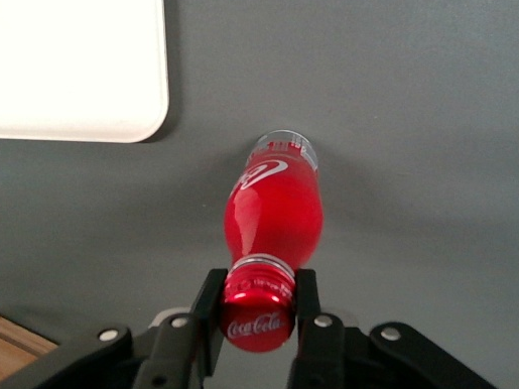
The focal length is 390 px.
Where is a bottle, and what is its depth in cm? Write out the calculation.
Location: (274, 211)
Edges: (226, 239), (318, 242)
Size in the image = √((318 − 226)² + (242 − 239)²) = 92 px
Physical size ≈ 4.2 cm
Distance = focal length × physical size / size in the image = 390 × 4.2 / 92 = 17.8 cm
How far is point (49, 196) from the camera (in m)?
0.317
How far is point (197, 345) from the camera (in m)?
0.110
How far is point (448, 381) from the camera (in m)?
0.083
